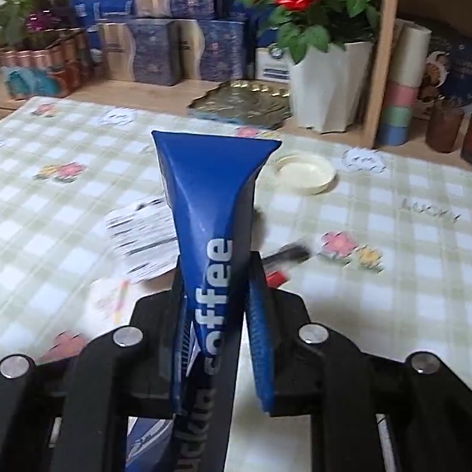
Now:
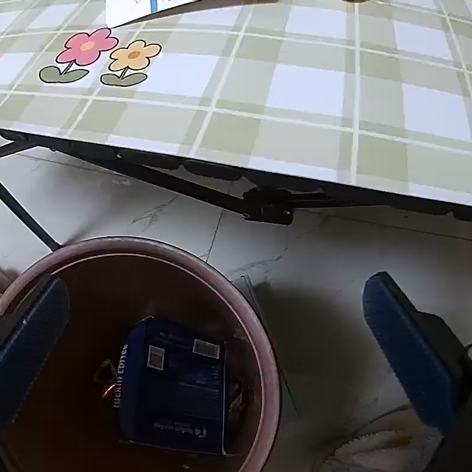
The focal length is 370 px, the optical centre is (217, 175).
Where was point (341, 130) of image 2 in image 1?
hidden
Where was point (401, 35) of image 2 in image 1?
hidden
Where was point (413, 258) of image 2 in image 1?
hidden
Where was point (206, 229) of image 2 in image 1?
hidden
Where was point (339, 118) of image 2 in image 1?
hidden
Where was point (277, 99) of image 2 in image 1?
hidden
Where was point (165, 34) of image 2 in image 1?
hidden
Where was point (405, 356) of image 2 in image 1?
on the gripper
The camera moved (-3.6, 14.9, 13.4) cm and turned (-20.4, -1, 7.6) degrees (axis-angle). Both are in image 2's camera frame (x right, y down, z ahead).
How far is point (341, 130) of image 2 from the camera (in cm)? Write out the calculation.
Match in image 1: hidden, so can't triangulate
Estimated depth ≈ 15.4 cm
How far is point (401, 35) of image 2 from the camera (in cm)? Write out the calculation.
Match in image 1: hidden, so can't triangulate
Estimated depth ≈ 18.9 cm
